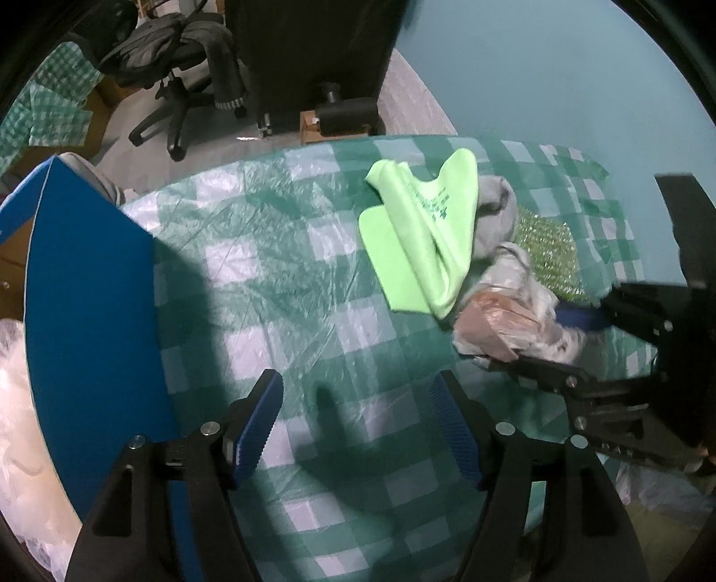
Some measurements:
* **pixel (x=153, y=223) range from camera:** 16cm
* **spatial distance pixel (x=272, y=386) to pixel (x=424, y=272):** 10cm
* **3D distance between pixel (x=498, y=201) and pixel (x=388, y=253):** 8cm
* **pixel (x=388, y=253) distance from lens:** 18cm
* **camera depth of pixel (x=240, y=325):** 16cm
